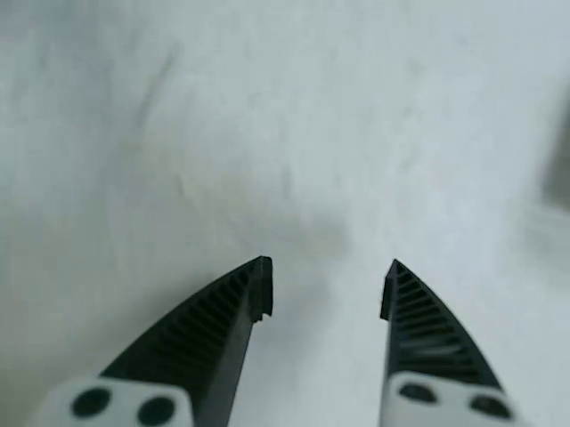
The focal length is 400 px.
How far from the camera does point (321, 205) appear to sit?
151 millimetres

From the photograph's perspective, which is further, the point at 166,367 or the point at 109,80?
the point at 109,80

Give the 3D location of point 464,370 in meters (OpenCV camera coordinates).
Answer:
(0.034, 0.031, 0.080)

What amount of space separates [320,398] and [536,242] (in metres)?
0.101

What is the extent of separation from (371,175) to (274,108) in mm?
45

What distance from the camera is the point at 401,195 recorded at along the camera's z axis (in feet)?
0.505

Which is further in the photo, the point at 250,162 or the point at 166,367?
the point at 250,162

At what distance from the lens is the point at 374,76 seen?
0.158 metres

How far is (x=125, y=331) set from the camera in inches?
5.54

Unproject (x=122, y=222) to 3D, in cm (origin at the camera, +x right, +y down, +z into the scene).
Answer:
(-6.2, 0.3, 14.5)

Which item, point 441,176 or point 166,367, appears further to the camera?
point 441,176

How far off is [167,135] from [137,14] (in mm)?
49

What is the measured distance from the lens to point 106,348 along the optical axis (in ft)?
0.458

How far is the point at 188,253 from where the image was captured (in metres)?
0.145

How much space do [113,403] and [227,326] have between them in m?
0.031

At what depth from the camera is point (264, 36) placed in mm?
157

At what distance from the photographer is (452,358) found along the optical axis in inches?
3.28

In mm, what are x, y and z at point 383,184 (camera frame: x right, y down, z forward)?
(34, -11, 154)

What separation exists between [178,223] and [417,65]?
0.111m

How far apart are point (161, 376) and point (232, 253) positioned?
0.069 m

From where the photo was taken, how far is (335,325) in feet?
0.481
